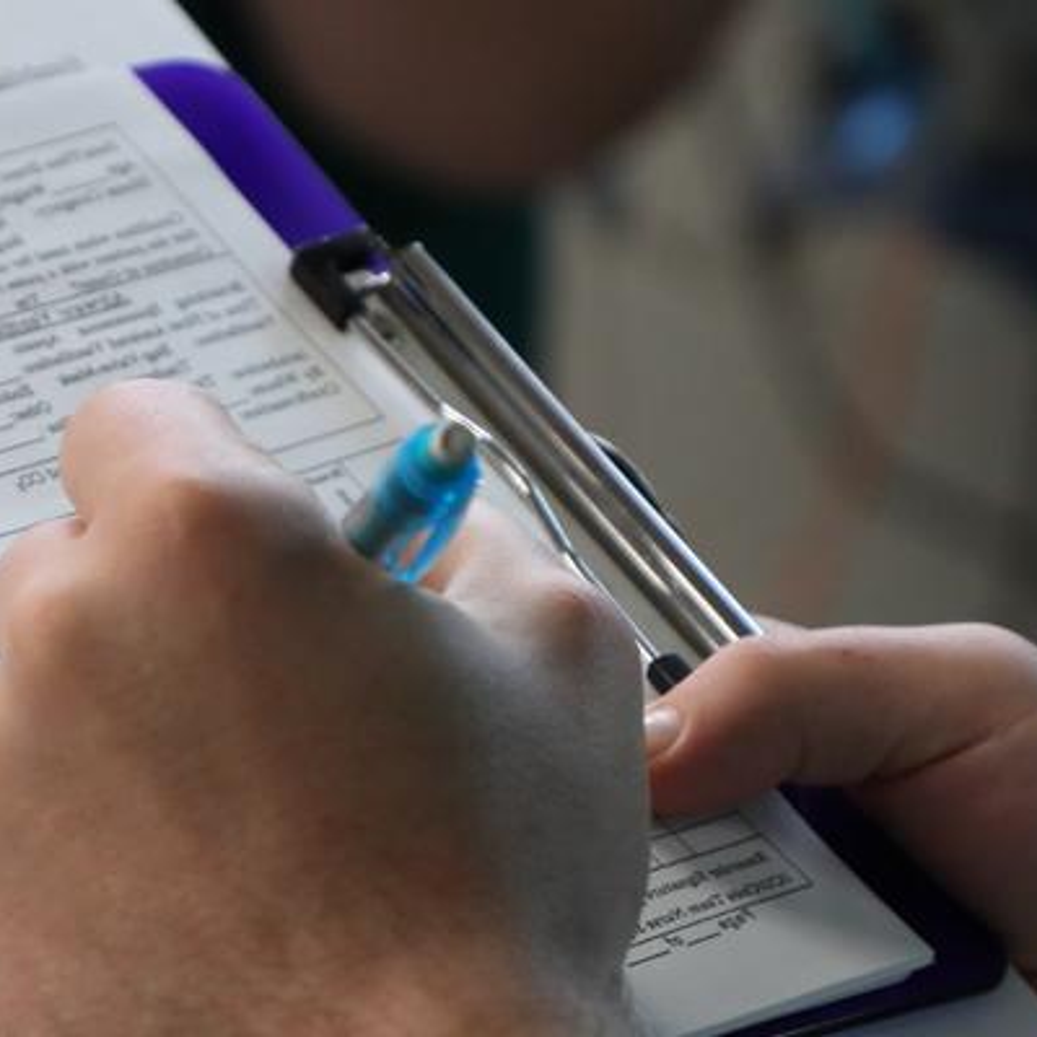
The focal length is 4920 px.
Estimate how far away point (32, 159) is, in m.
0.949
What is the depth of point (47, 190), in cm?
94.3
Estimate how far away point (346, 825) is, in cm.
77.5
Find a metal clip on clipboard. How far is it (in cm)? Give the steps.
Pixel: (524, 436)
Edge pixels: (333, 237), (727, 641)
Size in pixels = √((727 - 333)² + (641 - 237)²) = 564 px
True size ≈ 10.5 cm
Depth = focal length × true size / size in pixels = 4920 × 10.5 / 564 = 91.6 cm
